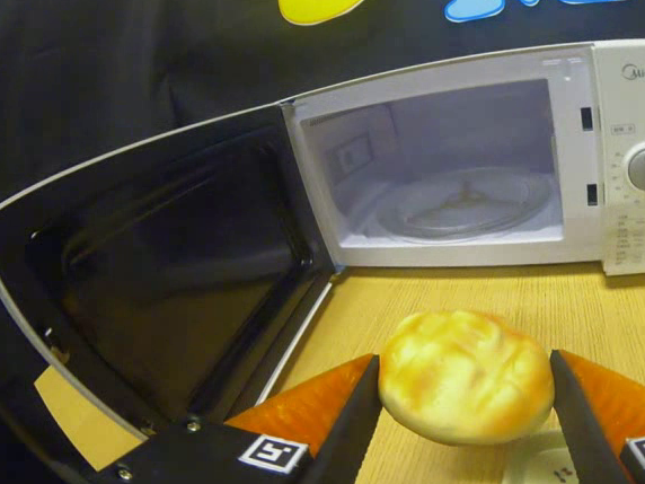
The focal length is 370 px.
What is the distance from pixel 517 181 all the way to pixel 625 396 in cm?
44.2

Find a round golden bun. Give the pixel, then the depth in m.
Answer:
(464, 376), 0.114 m

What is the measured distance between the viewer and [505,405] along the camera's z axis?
10.2 centimetres

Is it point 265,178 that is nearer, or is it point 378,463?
point 378,463

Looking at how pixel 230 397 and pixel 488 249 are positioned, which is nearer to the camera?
pixel 230 397

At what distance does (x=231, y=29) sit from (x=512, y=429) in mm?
998

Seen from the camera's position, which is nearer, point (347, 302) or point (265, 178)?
point (265, 178)

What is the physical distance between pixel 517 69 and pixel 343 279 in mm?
355

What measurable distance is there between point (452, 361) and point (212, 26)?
3.366ft

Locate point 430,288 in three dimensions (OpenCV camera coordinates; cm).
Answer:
(11.6, 5.9, 39.2)

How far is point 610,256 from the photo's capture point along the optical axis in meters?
0.256

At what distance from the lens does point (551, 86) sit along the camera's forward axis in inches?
8.93

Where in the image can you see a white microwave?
[633, 155]

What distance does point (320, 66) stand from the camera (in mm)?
707

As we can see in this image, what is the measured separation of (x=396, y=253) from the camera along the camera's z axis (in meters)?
0.420

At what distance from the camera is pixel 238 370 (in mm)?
280

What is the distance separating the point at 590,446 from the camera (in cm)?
6.5

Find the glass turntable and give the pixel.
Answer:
[464,202]

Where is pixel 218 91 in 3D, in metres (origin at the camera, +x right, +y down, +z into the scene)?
(-0.309, -0.424, 0.881)

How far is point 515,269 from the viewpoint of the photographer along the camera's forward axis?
1.167ft
